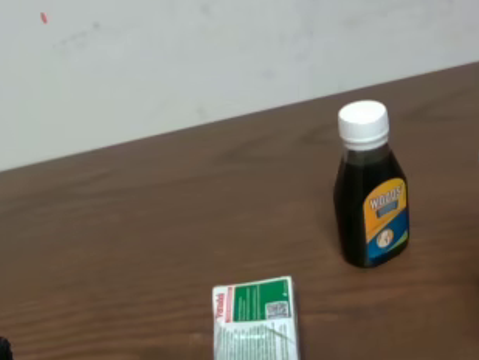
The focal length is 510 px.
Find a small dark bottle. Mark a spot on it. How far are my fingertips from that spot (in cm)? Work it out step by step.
Where the fingertips would meet: at (237, 359), depth ≈ 9.5 cm
Small dark bottle: at (371, 182), depth ≈ 31.6 cm
Forward = object depth - fingertip depth = 31.6 - 9.5 = 22.1 cm
Right of the fingertips ≈ 8.2 cm
Down from the fingertips ≈ -3.3 cm
Total distance = √(forward² + right² + down²) = √(22.1² + 8.2² + (-3.3)²) = 23.8 cm
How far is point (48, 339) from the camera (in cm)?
36.3
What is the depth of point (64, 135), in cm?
62.6
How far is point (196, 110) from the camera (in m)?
0.616
